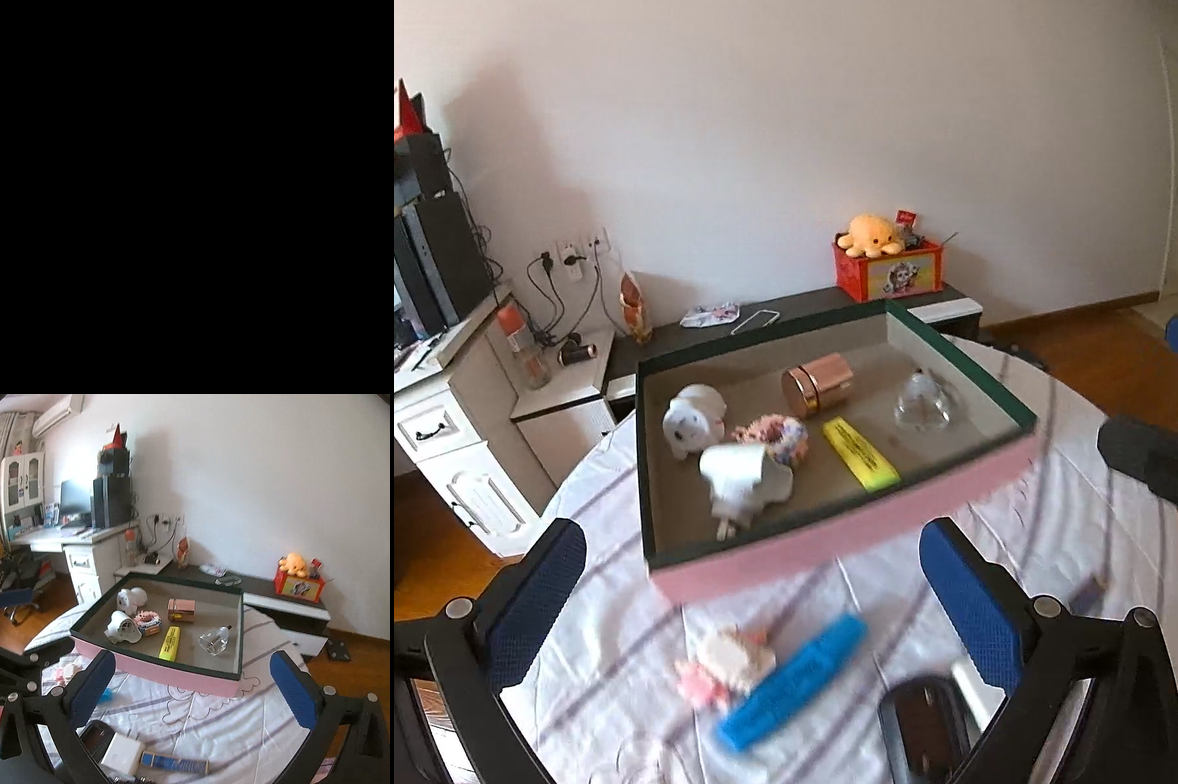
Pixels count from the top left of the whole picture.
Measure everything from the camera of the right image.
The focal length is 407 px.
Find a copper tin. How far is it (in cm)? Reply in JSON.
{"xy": [818, 382], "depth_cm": 33.8}
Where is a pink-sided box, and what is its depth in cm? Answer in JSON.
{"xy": [825, 550], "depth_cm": 23.7}
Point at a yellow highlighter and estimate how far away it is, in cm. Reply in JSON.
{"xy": [860, 456], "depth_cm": 29.6}
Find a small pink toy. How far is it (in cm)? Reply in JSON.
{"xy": [726, 663], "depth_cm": 18.4}
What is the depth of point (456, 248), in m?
0.86
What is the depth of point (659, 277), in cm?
125.5
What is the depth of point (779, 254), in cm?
128.8
